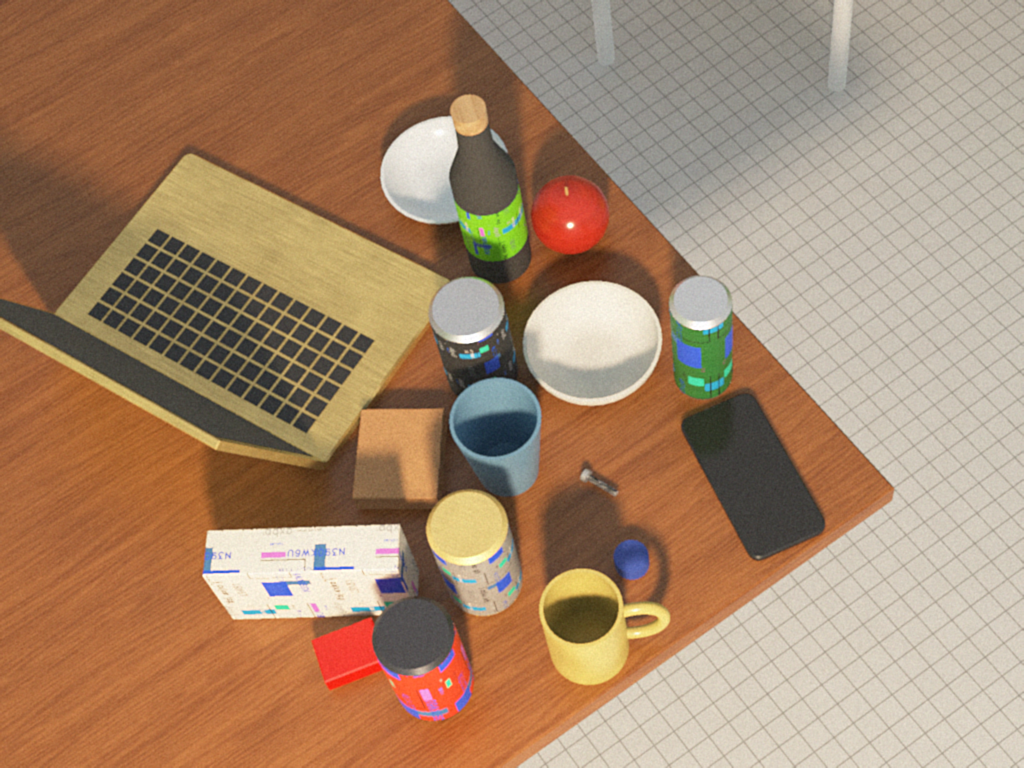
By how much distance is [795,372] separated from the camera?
100.54 inches

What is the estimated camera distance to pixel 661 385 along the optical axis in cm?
156.9

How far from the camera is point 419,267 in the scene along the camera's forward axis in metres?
1.645

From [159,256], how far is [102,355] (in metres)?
0.186

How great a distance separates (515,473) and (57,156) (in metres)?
0.634

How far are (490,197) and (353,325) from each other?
0.199 m

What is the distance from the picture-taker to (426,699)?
1.390 m

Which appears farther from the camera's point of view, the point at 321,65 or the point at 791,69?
the point at 791,69

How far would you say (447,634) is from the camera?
4.423ft

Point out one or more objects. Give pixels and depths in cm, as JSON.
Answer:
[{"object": "can", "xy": [423, 658], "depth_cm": 134.1}, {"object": "laptop", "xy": [239, 318], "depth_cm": 164.0}]

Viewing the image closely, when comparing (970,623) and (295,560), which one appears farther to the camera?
(970,623)

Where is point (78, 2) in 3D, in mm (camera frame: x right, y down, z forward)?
(-469, -413, 1872)

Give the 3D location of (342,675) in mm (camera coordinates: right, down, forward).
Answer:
(-142, 244, 1449)

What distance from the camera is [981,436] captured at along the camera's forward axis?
8.108 feet

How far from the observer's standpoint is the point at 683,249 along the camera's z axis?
267.7 cm

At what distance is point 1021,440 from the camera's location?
8.075ft

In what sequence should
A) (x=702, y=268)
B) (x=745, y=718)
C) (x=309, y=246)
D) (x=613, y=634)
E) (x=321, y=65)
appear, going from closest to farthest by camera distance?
(x=613, y=634), (x=309, y=246), (x=321, y=65), (x=745, y=718), (x=702, y=268)

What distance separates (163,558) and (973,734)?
1.209 m
